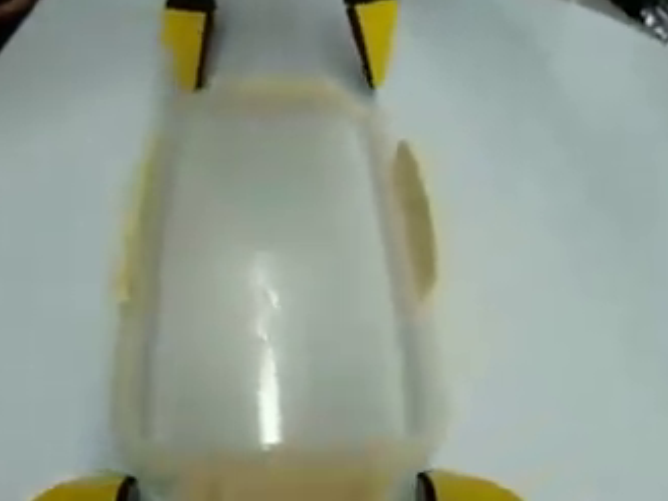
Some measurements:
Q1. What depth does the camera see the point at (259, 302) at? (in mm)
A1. Depth: 154 millimeters.

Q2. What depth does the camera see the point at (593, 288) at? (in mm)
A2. Depth: 183 millimeters.

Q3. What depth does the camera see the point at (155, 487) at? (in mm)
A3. Depth: 113 millimeters.

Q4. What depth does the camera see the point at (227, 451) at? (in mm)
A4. Depth: 124 millimeters.

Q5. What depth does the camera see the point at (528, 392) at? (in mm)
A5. Depth: 151 millimeters.

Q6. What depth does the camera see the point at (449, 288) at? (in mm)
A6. Depth: 170 millimeters.

